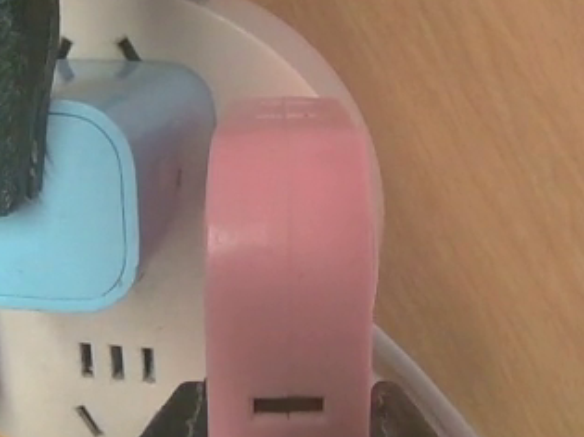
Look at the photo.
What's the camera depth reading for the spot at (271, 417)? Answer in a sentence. The z-distance from the camera to the spot at (271, 417) is 7.4 centimeters.
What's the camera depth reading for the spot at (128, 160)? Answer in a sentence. The z-distance from the camera to the spot at (128, 160) is 8.6 centimeters.
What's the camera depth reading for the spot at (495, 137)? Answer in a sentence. The z-distance from the camera to the spot at (495, 137) is 38.6 centimeters.
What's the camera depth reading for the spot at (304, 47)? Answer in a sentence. The z-distance from the camera to the spot at (304, 47) is 14.2 centimeters.
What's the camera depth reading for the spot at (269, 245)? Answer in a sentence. The z-distance from the camera to the spot at (269, 245) is 7.0 centimeters.
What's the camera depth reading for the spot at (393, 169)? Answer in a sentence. The z-distance from the camera to the spot at (393, 169) is 35.0 centimeters.
